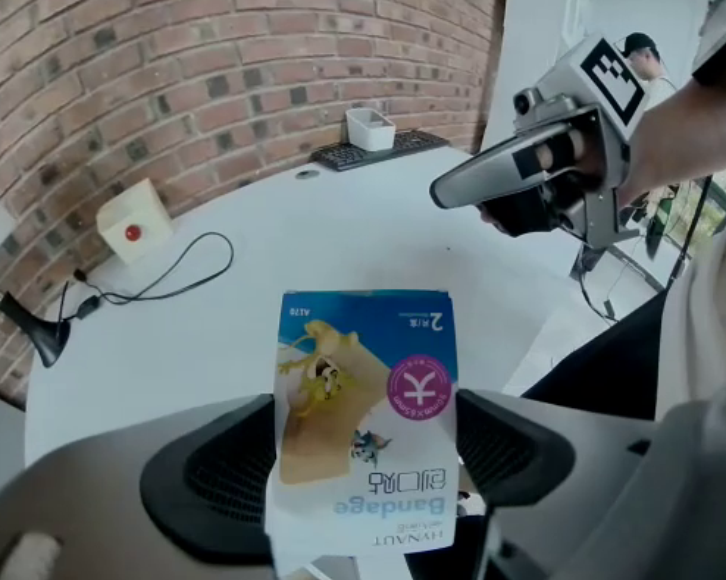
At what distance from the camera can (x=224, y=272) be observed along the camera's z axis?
0.942 feet

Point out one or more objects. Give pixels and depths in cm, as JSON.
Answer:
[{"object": "bandage box", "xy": [363, 406], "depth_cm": 9.4}]

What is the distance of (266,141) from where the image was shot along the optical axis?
0.444 m

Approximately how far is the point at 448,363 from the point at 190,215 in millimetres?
554

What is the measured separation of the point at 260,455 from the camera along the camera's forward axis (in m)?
0.075

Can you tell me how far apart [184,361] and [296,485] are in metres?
0.208

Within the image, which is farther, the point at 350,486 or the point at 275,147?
the point at 275,147

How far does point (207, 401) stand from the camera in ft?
0.588

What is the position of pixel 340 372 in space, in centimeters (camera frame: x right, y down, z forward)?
(-1.0, 3.8, 9.8)

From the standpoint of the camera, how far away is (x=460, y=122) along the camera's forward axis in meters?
0.827

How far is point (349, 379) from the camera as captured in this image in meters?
0.097

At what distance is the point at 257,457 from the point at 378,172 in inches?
21.09

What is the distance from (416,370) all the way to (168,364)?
0.891 ft

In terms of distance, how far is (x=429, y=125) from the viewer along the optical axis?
2.406ft

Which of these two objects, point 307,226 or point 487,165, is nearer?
point 487,165

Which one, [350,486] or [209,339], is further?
[209,339]

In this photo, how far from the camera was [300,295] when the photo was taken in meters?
0.106

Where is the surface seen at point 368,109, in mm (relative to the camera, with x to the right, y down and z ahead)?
(14, -521, 531)
